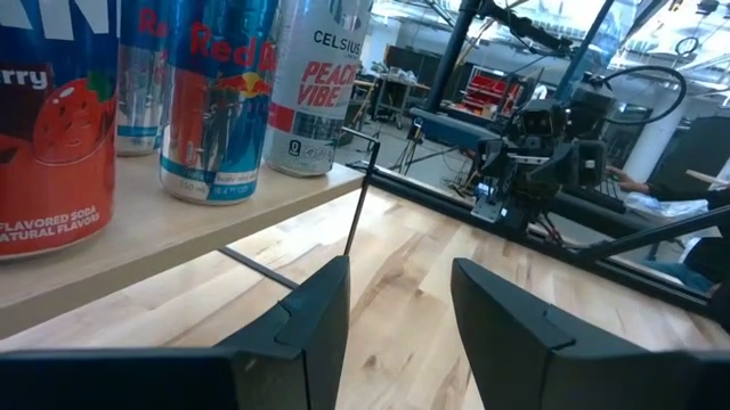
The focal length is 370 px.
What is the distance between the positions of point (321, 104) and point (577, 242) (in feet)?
2.349

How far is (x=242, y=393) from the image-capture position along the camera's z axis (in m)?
0.036

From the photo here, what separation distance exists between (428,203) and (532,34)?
83.9 centimetres

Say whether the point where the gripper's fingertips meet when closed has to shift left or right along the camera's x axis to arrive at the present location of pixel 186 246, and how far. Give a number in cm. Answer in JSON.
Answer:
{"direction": "left", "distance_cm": 9.3}

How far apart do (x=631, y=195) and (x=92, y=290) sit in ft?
4.169

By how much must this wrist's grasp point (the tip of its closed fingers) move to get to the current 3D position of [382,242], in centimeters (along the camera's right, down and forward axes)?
(1.2, 3.2, 45.8)

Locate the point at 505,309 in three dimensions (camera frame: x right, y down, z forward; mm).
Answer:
(27, 20, 73)

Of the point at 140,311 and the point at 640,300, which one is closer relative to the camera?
the point at 140,311

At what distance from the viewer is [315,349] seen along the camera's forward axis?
0.063 meters

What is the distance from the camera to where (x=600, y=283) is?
26.01 inches

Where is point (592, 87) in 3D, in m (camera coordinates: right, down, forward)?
(0.345, -0.187, 0.564)

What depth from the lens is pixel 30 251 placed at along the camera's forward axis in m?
0.121

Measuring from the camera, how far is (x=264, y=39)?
0.174 metres

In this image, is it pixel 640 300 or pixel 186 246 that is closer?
pixel 186 246

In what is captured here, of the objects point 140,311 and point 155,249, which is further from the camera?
point 140,311

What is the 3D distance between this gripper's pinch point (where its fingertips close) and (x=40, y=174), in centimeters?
11.6

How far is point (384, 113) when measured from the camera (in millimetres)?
4805

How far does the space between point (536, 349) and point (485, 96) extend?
4991 millimetres

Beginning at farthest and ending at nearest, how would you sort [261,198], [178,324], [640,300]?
[640,300] → [178,324] → [261,198]

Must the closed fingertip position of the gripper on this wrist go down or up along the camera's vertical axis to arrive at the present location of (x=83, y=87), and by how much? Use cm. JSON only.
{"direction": "up", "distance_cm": 5.8}

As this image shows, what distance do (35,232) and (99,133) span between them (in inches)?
1.51

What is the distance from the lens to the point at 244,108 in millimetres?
183

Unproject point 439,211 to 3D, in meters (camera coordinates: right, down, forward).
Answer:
(0.152, 0.005, 0.784)

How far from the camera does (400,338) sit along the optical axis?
37.2cm

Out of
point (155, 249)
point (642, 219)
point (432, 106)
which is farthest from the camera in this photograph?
point (432, 106)

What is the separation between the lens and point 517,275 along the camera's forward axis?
1.930 feet

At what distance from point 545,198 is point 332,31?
0.599 meters
